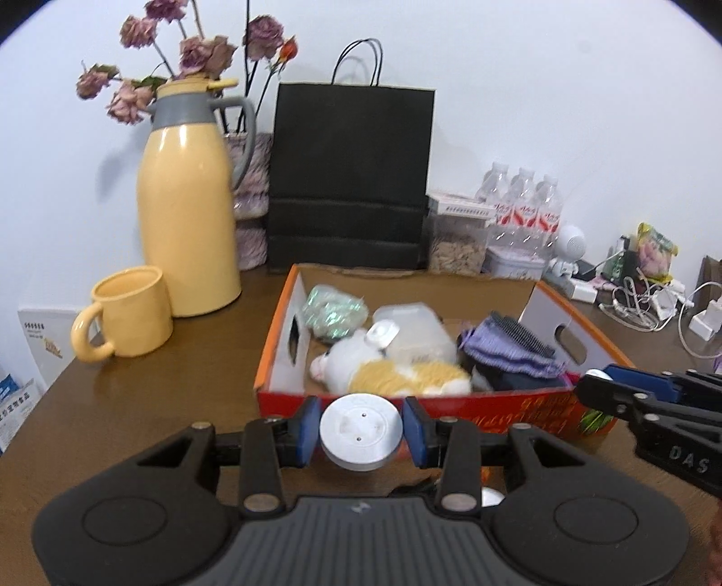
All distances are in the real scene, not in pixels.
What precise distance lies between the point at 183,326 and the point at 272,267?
0.210m

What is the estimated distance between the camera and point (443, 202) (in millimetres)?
464

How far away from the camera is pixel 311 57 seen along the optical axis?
1.549 feet

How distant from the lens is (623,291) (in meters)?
0.594

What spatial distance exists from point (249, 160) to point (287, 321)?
0.233 metres

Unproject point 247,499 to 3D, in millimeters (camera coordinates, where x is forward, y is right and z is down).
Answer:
(60, -24, 36)

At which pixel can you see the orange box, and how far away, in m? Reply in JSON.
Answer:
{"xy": [451, 401], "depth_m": 0.207}

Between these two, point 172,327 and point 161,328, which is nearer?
point 161,328

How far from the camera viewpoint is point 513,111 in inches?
20.73

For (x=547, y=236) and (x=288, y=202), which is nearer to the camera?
(x=288, y=202)

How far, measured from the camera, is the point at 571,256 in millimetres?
618

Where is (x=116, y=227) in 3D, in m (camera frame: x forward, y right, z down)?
(0.595, -0.567, -0.226)

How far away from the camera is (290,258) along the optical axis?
0.552 m

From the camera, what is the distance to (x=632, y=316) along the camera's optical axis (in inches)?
20.87

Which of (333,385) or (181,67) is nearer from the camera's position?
(333,385)

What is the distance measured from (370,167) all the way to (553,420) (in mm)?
439

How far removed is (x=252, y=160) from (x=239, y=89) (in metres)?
0.188

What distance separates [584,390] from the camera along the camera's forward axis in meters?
0.165

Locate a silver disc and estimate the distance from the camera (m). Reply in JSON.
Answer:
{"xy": [361, 431], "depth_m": 0.134}
